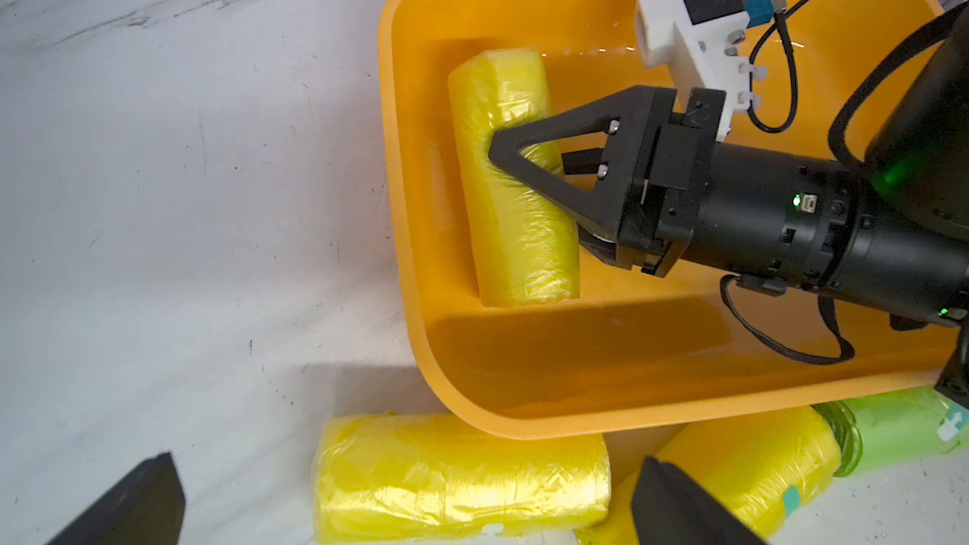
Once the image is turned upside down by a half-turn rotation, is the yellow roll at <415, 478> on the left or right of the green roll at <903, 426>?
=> right
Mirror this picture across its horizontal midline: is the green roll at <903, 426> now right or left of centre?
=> right
